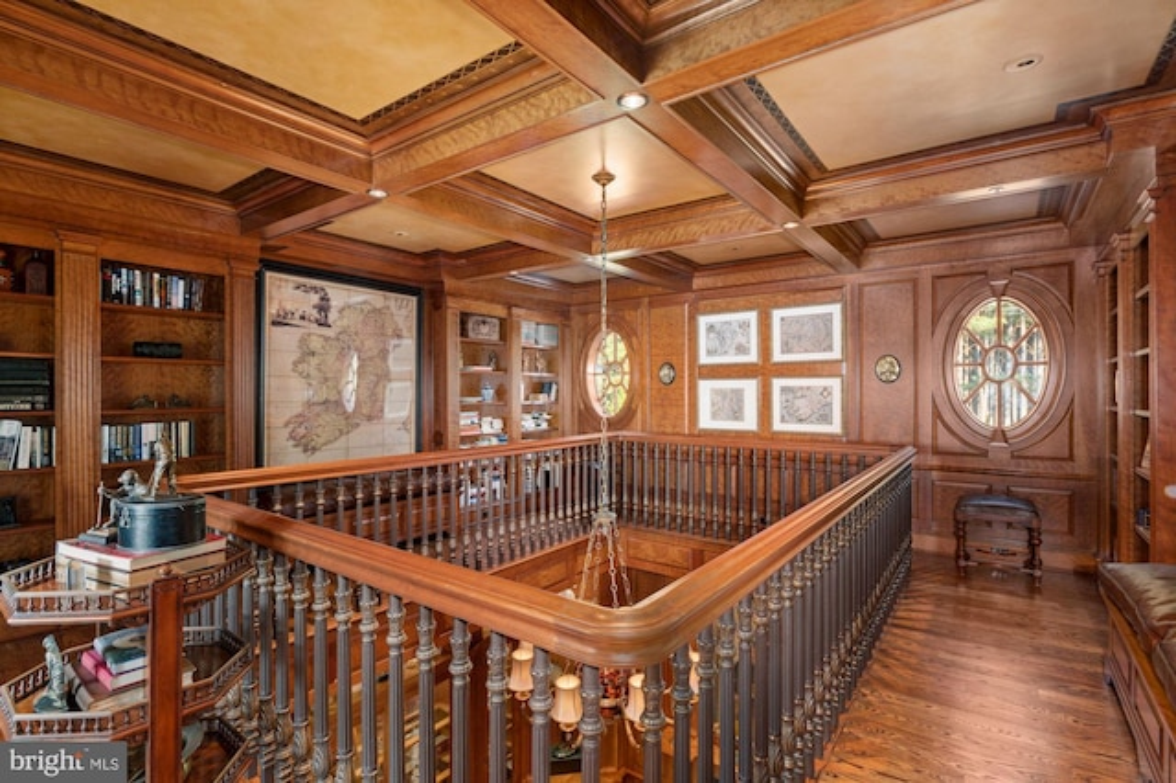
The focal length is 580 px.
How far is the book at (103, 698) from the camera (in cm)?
149.0
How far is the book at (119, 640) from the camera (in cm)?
158.7
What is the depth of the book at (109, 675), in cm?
152.8
